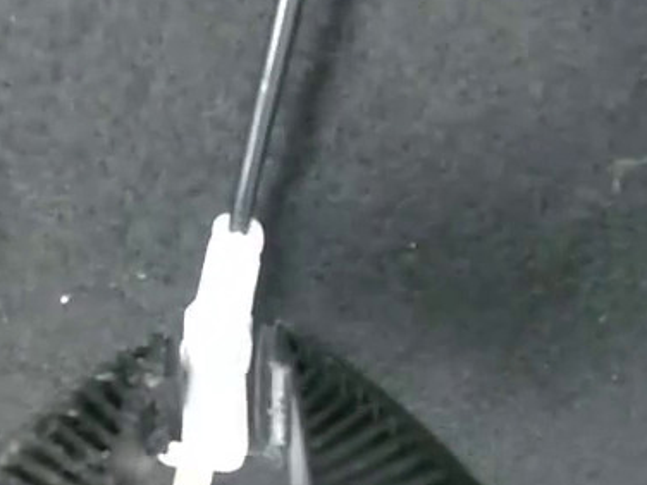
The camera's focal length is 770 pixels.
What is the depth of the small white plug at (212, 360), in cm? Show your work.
Physical span ~ 1.1 cm
Endpoints: (181, 355), (248, 366)
Apparent span = sqrt((248 - 181)**2 + (366 - 355)**2) = 68 px
Distance from the camera = focal length * physical span / apparent span = 770 * 1.1 / 68 = 12.5 cm
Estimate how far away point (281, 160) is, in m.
0.117
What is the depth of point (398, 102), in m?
0.112
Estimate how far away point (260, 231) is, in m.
0.120
